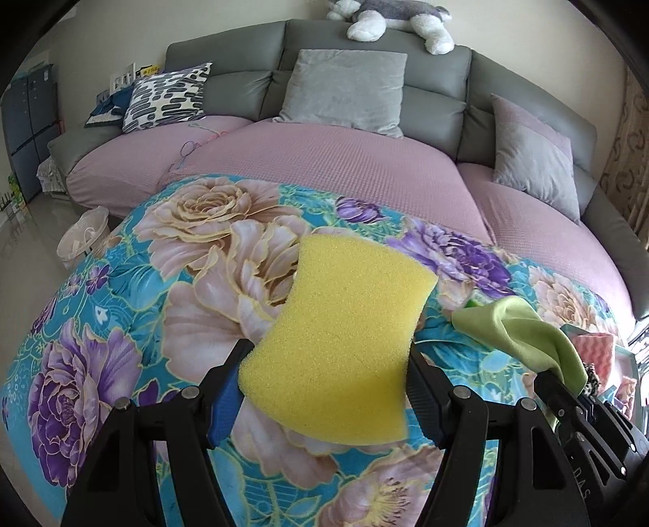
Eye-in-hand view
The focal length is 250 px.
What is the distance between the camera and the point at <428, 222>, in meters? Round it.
It's about 0.37 m away.

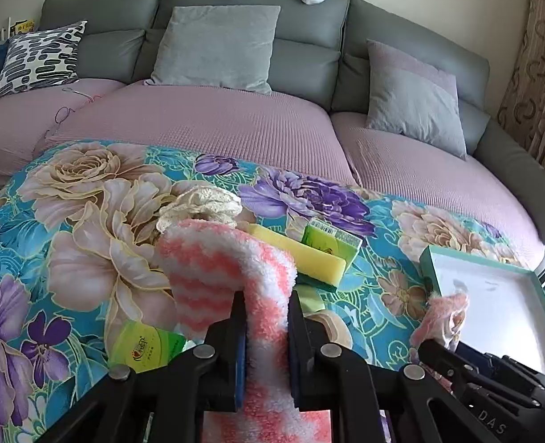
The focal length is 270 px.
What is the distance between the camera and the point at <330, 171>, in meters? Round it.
It's about 0.53 m away.

